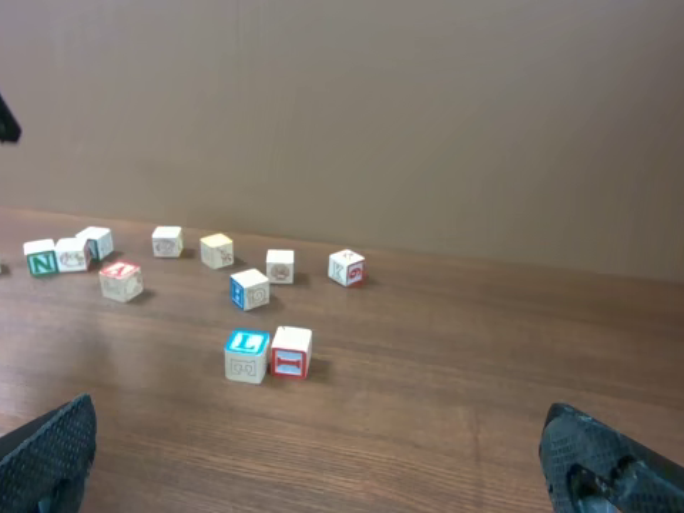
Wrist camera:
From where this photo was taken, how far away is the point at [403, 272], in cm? 57.5cm
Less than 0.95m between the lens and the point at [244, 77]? yes
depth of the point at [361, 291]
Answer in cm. 52.7cm
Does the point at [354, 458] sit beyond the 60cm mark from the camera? no
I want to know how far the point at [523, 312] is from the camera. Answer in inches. 20.1in
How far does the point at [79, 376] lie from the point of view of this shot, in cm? 36.5cm
